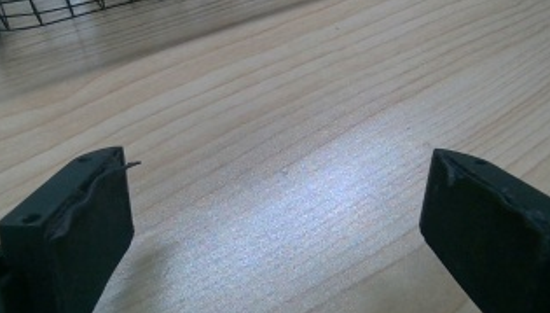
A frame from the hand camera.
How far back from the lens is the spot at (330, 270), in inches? 4.5 inches
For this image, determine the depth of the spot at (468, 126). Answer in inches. 6.1 inches
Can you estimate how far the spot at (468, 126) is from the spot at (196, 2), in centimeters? 13.4 centimeters
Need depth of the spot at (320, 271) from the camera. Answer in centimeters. 11.4 centimeters
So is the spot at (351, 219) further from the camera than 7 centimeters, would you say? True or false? true
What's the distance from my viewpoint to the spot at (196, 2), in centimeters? 18.5 centimeters
